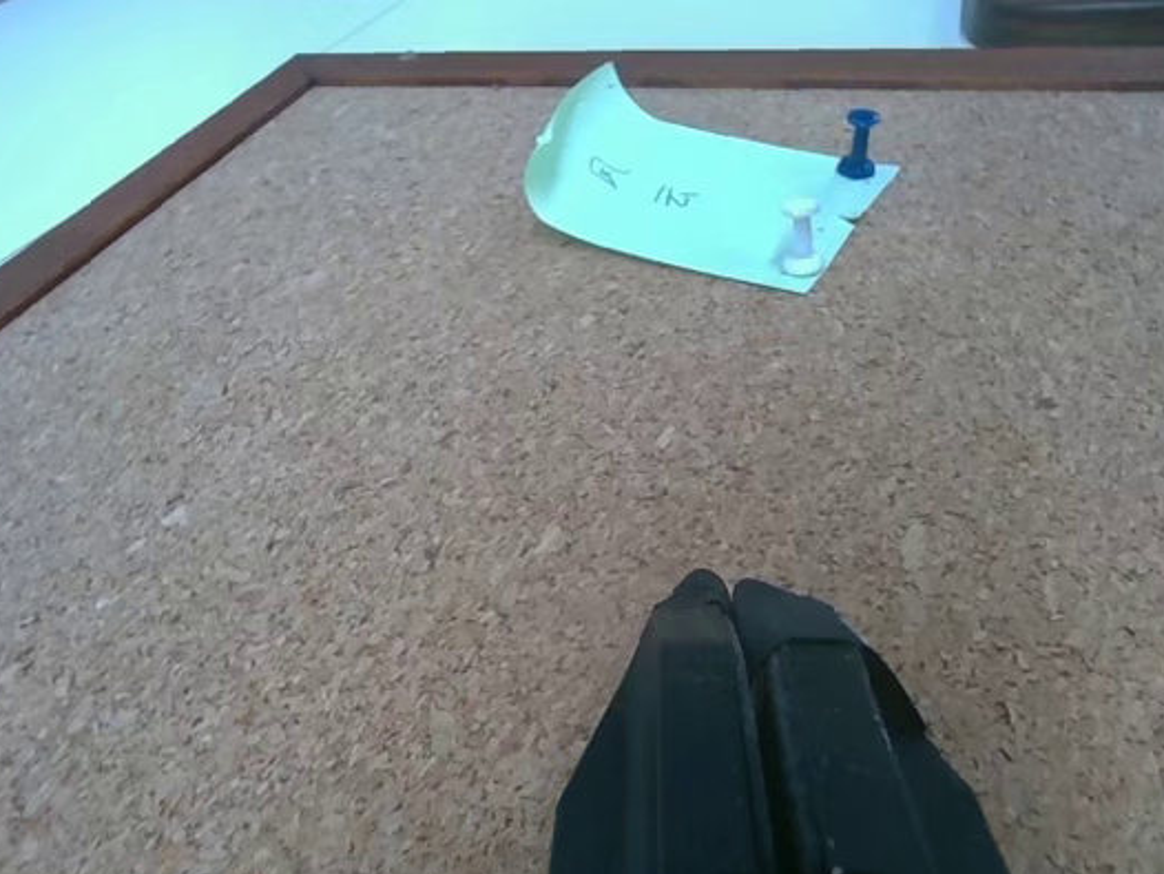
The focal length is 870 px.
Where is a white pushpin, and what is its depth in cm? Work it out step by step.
Location: (802, 259)
Edge pixels: (801, 198), (801, 275)
Span in the image = 275 - 198 = 77 px
Actual span ≈ 1.4 cm
Depth = focal length × actual span / span in the image = 870 × 1.4 / 77 = 15.8 cm
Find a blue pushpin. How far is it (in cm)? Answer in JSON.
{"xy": [857, 164], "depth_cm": 17.8}
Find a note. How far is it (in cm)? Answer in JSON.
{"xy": [645, 186], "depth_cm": 18.5}
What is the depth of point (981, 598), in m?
0.11
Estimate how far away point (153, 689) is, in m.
0.11
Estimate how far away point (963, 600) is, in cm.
10.8
